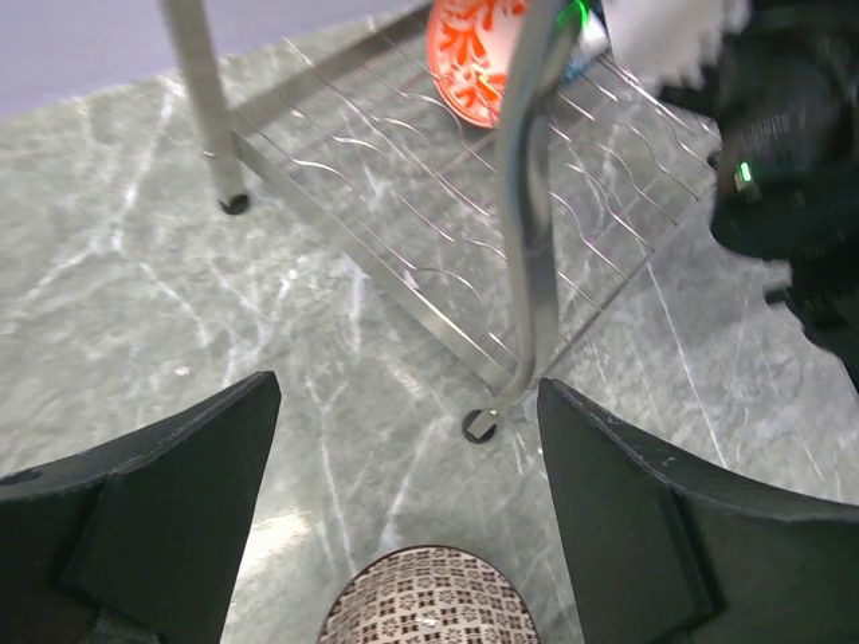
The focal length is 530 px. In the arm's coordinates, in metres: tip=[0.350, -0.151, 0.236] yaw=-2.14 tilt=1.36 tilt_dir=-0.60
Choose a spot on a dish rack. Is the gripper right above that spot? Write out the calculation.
Dish rack: pixel (544, 234)
Spot straight below the gripper: (373, 504)
Offset right in the image ≈ 0.050 m
Offset up in the image ≈ 0.068 m
Image right, in the arm's axes = (cos(yaw), sin(yaw)) = (cos(-2.14), sin(-2.14)) = (-0.539, -0.842)
Image up, in the arm's axes = (-sin(yaw), cos(yaw)) = (0.842, -0.539)
Move = offset right · image right + offset up · image up = 0.050 · (-0.539, -0.842) + 0.068 · (0.842, -0.539) = (0.030, -0.079) m
Goal = tip + move = (0.350, -0.151) + (0.030, -0.079) = (0.380, -0.230) m
Distance to move = √(0.030² + (-0.079)²) = 0.085 m
Lined up (within 0.02 m)? 0.085 ≥ 0.02, so no
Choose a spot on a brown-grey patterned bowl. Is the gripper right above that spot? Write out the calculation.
Brown-grey patterned bowl: pixel (422, 593)
Spot straight below the gripper: (373, 504)
Offset right in the image ≈ 0.025 m
Offset up in the image ≈ -0.053 m
Image right, in the arm's axes = (cos(yaw), sin(yaw)) = (cos(-2.14), sin(-2.14)) = (-0.539, -0.842)
Image up, in the arm's axes = (-sin(yaw), cos(yaw)) = (0.842, -0.539)
Move = offset right · image right + offset up · image up = 0.025 · (-0.539, -0.842) + (-0.053) · (0.842, -0.539) = (-0.058, 0.008) m
Goal = tip + move = (0.350, -0.151) + (-0.058, 0.008) = (0.292, -0.143) m
Distance to move = √((-0.058)² + 0.008²) = 0.059 m
Lined up (within 0.02 m)? 0.059 ≥ 0.02, so no
